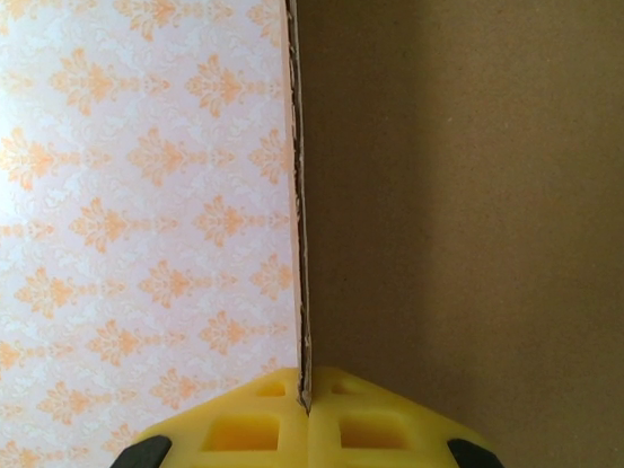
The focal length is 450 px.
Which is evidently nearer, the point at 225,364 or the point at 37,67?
the point at 37,67

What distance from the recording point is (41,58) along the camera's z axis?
399mm

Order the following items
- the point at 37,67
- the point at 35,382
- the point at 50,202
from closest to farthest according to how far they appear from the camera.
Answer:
the point at 37,67 → the point at 50,202 → the point at 35,382

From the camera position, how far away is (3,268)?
45.1 cm

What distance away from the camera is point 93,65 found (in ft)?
1.352

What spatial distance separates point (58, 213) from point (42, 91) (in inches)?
4.73

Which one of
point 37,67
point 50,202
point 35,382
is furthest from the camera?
point 35,382

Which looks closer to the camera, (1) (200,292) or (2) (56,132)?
(2) (56,132)

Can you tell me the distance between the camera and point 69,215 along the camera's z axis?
45.0 centimetres

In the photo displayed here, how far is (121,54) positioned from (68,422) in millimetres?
427

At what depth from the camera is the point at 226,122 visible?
1.502 feet

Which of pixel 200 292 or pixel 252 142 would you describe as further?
pixel 200 292

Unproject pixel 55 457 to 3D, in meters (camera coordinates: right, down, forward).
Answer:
(-0.313, 0.273, 0.536)

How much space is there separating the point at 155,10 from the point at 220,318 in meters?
0.336

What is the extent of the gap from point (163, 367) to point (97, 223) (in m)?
0.191

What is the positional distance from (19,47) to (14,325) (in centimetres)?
28.6

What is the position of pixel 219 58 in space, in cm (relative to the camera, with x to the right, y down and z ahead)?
(-9.2, -17.6, 43.6)

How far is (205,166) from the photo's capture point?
0.467m

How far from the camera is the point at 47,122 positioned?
418mm

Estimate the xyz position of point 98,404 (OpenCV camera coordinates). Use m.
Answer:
(-0.256, 0.204, 0.527)

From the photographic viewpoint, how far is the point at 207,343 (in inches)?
21.06

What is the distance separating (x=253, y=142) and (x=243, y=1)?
0.137 meters

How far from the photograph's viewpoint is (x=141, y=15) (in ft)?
1.339
